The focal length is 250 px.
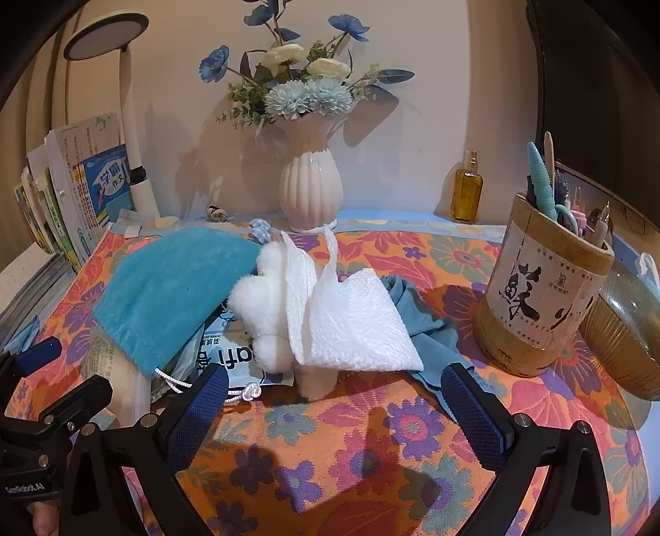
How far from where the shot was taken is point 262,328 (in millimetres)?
126

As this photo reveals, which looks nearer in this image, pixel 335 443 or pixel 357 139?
pixel 335 443

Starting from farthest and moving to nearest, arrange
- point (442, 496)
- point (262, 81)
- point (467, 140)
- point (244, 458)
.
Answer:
1. point (467, 140)
2. point (262, 81)
3. point (244, 458)
4. point (442, 496)

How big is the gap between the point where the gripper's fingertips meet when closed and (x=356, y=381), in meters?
0.050

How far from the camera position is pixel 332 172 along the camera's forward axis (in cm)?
31.6

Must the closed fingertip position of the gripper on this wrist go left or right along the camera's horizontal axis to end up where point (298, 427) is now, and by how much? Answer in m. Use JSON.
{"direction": "left", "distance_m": 0.023}

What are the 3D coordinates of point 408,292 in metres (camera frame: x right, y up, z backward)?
(0.064, 0.000, -0.208)

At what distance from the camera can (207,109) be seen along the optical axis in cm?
32.9

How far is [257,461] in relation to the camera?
0.402 feet

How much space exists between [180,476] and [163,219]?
0.454 metres

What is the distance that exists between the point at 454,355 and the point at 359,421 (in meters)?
0.078

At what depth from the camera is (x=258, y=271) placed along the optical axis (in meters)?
0.144

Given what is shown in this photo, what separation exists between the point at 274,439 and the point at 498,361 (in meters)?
0.174

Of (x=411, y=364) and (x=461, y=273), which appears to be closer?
(x=411, y=364)

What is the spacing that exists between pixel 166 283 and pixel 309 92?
0.841 ft

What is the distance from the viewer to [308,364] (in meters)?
0.101

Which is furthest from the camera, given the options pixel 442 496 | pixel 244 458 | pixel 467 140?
pixel 467 140

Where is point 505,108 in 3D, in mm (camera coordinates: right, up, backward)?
(308, 330, -284)

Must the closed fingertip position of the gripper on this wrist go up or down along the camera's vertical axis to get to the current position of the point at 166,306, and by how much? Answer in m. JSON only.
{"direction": "up", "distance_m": 0.028}

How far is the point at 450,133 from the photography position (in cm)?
34.0

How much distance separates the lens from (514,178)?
1.204ft

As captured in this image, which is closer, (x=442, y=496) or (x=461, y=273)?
(x=442, y=496)

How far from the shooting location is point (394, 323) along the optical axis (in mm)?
161

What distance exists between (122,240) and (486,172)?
681mm

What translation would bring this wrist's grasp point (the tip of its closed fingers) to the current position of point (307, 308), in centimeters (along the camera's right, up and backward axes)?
(-1.3, 2.9, 0.9)

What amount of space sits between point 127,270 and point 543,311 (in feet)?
0.942

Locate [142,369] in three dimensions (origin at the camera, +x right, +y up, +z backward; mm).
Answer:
(-106, -43, -107)
